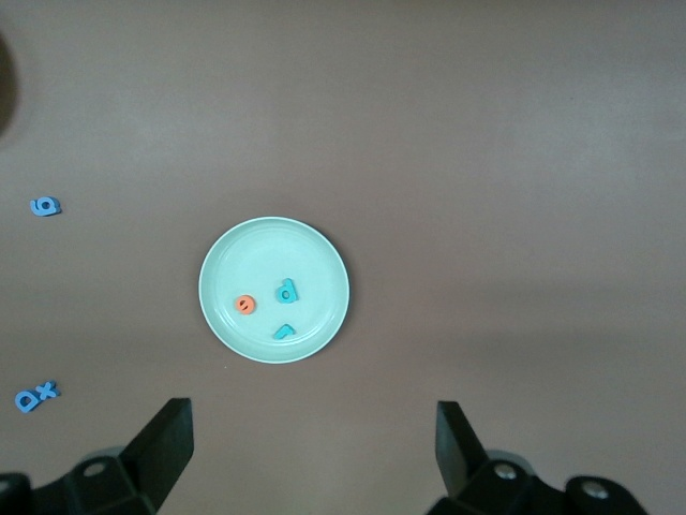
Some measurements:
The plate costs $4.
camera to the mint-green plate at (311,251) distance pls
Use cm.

55.5

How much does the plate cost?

The plate costs $4.

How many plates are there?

Just one

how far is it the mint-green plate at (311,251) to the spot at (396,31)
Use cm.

29.7

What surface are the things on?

They are on a plain, smooth, greyish-brown surface.

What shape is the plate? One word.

Round

